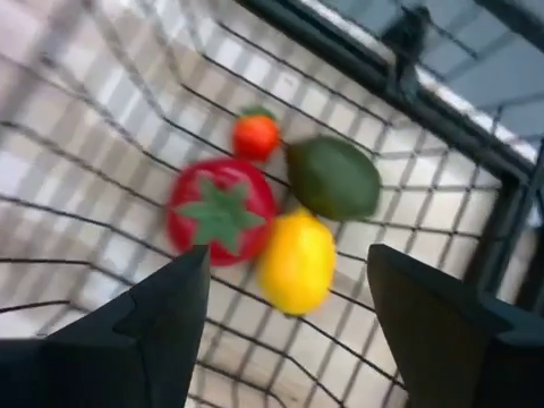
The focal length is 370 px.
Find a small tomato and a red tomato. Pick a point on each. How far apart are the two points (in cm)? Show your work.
Small tomato: pixel (255, 134), depth ≈ 24.9 cm
Red tomato: pixel (221, 211), depth ≈ 20.3 cm
Offset across the image ≈ 5.4 cm
Depth offset = 24.9 - 20.3 = 4.6 cm
Total distance = √(offset across the image² + depth offset²) = √(5.4² + 4.6²) = 7.1 cm
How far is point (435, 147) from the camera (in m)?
0.31
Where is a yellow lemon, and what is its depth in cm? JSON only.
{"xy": [296, 263], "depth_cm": 22.7}
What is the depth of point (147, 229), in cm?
26.0
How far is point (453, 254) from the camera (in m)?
0.30
